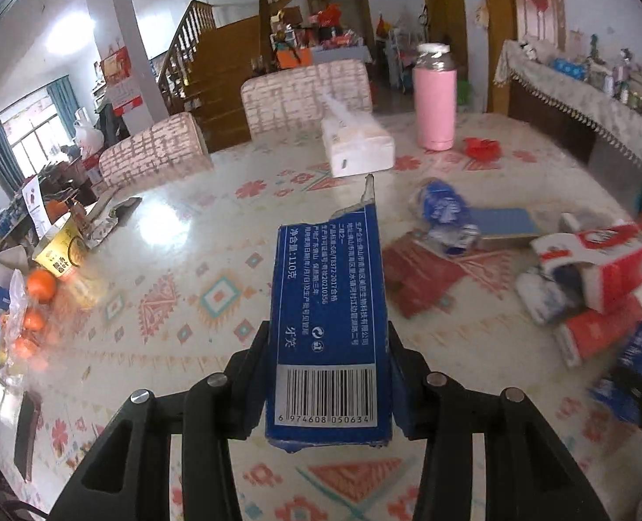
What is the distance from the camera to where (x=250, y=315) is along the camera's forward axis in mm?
252

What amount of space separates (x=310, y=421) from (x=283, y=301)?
0.048 metres

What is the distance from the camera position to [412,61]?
9.362ft

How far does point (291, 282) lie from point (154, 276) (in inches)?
11.91

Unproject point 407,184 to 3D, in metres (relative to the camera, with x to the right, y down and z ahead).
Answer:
(0.118, -0.105, 0.349)

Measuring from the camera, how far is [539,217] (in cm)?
26.2

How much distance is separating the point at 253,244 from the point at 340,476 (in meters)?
0.264

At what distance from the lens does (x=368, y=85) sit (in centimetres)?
72.3

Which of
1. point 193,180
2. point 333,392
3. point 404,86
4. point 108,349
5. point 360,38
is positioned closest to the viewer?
point 333,392

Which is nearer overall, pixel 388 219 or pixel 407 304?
pixel 407 304

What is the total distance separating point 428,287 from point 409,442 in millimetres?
121

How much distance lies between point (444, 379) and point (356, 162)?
344 millimetres

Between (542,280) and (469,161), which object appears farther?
(469,161)

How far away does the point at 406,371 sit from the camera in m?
0.077

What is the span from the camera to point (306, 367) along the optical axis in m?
0.091

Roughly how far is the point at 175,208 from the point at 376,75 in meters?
4.298

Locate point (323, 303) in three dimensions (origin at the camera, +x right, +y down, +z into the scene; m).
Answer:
(0.001, 0.017, 0.103)

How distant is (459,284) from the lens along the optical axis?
22.9 cm

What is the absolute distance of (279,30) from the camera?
1.954 meters

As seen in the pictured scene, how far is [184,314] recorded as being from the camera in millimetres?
266

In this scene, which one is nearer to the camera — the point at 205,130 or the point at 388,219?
the point at 388,219

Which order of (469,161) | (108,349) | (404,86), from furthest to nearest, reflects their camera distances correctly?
1. (404,86)
2. (469,161)
3. (108,349)

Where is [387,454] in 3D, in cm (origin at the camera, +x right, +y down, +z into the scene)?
(4.5, 13.5, 14.8)
